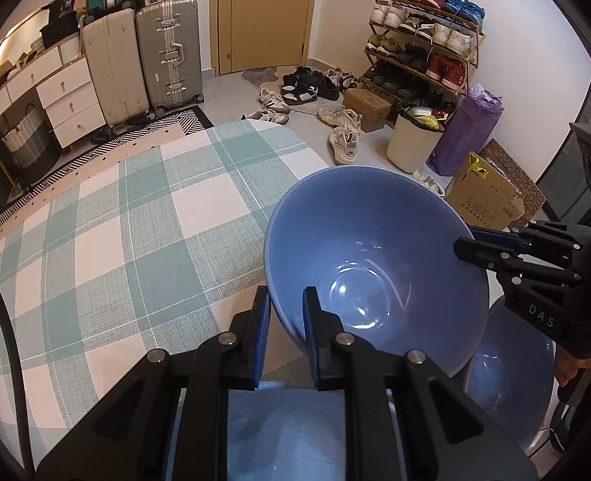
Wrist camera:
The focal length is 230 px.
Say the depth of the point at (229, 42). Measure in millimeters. 1723 mm.
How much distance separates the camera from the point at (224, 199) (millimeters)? 288 mm.
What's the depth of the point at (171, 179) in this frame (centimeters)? 30.3 cm.
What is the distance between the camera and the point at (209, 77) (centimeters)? 198.3 cm.
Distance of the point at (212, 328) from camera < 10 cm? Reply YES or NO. NO.
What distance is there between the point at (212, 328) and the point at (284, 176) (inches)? 8.7 in.
